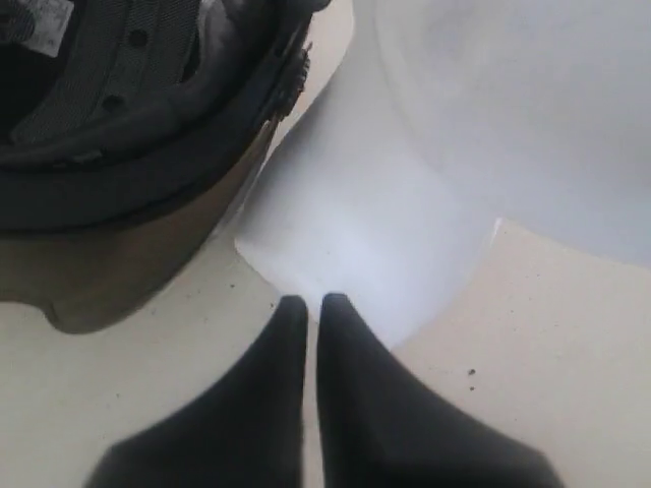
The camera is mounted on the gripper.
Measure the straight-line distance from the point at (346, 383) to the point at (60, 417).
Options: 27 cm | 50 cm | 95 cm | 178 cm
27 cm
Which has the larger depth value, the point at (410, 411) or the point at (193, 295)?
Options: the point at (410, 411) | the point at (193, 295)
the point at (193, 295)
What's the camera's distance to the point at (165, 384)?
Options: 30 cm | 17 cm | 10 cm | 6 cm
30 cm
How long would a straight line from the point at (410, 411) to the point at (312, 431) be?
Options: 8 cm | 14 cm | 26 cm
26 cm
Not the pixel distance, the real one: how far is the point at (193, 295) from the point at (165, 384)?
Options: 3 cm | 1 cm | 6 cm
6 cm
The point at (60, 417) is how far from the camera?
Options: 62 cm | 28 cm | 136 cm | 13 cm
28 cm
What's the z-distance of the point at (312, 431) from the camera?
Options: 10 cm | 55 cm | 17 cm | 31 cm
31 cm
